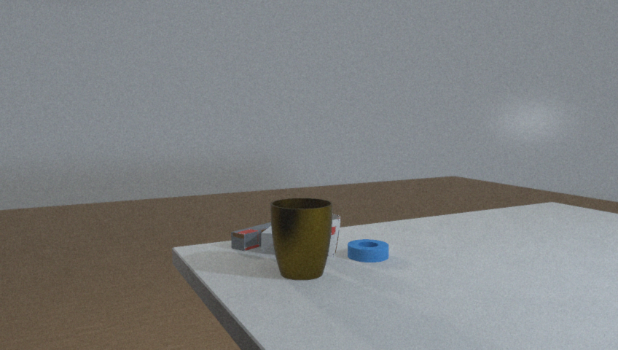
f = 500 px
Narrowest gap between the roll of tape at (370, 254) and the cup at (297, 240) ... 0.063 meters
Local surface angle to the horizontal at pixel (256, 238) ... 90°
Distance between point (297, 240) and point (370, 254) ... 0.145 meters
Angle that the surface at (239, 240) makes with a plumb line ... 0°
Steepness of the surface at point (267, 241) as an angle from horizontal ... 90°
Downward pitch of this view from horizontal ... 7°
